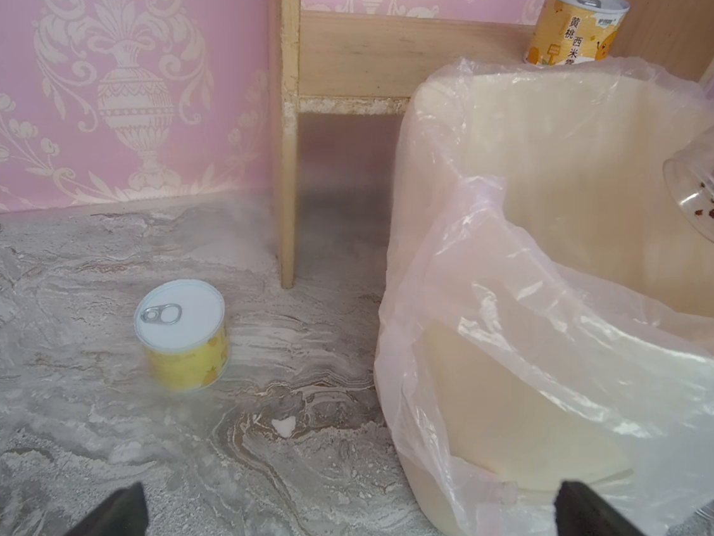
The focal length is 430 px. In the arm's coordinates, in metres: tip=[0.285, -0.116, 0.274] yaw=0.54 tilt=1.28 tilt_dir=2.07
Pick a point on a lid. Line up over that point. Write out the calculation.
Lid: at (180, 310)
Going straight down, the gripper lands: below the picture
Gap right in the picture ~ -0.124 m
Gap up in the picture ~ 0.211 m
Picture right, in the arm's axes = (cos(yaw), sin(yaw)) = (cos(0.54), sin(0.54)) = (0.858, 0.514)
Picture up, in the arm's axes = (-sin(yaw), cos(yaw)) = (-0.514, 0.858)
Move = gap right * picture right + gap up * picture up = -0.124 * (0.858, 0.514) + 0.211 * (-0.514, 0.858) = (-0.215, 0.117) m
New position = tip + move = (0.285, -0.116) + (-0.215, 0.117) = (0.070, 0.001) m
Length of the move = sqrt((-0.215)**2 + 0.117**2) = 0.245 m
Lined up before the move (within 0.02 m)? 0.245 >= 0.02, so no
